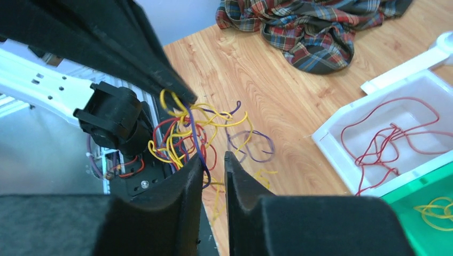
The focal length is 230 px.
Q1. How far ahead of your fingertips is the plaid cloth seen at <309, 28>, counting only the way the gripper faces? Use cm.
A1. 37.4

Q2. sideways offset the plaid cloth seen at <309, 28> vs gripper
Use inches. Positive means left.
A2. -7.0

